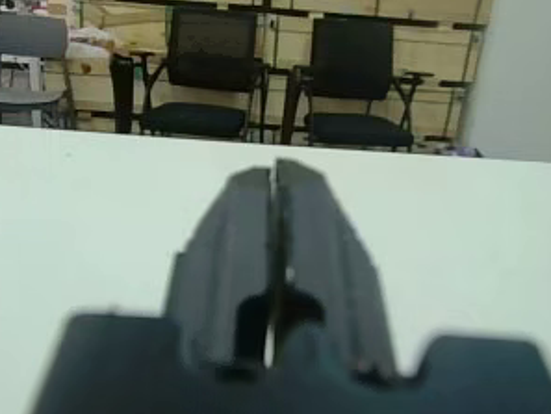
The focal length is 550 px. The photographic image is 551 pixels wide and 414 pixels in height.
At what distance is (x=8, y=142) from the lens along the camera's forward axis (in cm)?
61.2

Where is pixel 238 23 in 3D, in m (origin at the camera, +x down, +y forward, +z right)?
(-0.963, 2.899, -0.195)

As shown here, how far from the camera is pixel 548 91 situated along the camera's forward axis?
286.5cm

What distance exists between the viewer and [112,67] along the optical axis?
2.67 m

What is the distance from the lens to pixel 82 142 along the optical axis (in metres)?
0.64

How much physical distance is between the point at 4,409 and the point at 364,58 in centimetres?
294.4

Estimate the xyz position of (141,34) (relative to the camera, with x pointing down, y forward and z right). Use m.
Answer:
(-0.938, 3.003, -0.727)

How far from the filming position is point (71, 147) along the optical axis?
0.61 metres

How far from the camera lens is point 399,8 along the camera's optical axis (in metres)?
3.05

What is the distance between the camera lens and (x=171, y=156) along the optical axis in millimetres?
611

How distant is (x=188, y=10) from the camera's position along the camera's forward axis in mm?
2868

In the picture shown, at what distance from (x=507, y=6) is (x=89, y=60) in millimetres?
2137

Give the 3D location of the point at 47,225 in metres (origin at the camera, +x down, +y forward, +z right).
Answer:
(0.014, 0.397, -0.166)

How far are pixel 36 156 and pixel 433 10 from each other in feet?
9.52

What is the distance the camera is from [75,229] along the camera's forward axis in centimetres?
39.3

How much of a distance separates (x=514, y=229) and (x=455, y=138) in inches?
113.24
